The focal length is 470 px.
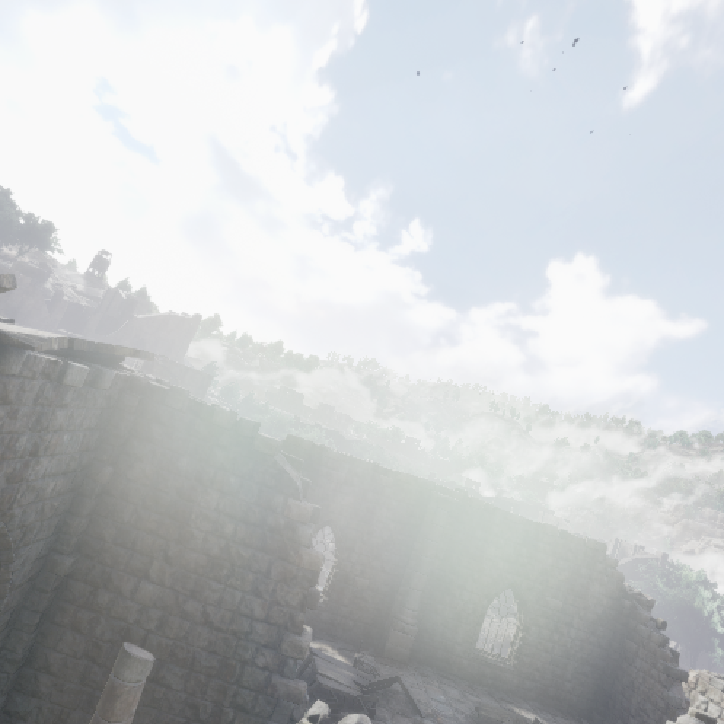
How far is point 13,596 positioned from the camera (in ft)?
28.5

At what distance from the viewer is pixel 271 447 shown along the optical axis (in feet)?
33.4

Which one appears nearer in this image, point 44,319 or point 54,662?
point 54,662

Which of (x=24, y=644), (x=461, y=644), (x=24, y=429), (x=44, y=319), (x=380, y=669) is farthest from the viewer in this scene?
(x=44, y=319)

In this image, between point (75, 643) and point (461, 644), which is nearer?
point (75, 643)

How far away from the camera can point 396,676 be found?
15.1 metres

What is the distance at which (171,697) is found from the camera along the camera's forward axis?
30.5 feet

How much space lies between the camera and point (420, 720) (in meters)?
14.1

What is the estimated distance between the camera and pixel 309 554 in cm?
986

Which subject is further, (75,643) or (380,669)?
(380,669)

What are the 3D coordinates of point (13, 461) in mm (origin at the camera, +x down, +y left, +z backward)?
(1519, 5176, -7386)

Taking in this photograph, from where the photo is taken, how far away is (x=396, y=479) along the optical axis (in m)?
19.7

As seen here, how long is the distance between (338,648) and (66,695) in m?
10.5

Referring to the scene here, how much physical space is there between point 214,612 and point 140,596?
1482 mm

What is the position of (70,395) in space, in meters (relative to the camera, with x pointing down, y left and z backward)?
(0.60, 4.86, -8.26)

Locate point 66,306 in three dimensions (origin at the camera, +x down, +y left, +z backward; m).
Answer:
(-8.01, 44.06, -74.02)

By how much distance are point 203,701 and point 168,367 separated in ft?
123

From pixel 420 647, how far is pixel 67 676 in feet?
44.7

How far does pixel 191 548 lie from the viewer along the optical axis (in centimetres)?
983

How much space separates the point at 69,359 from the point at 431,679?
16834 mm

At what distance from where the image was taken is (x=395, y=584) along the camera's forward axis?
62.4 ft

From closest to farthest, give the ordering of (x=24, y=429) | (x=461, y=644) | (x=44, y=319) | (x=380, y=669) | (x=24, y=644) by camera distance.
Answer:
(x=24, y=429)
(x=24, y=644)
(x=380, y=669)
(x=461, y=644)
(x=44, y=319)

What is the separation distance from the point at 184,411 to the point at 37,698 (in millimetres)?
5857
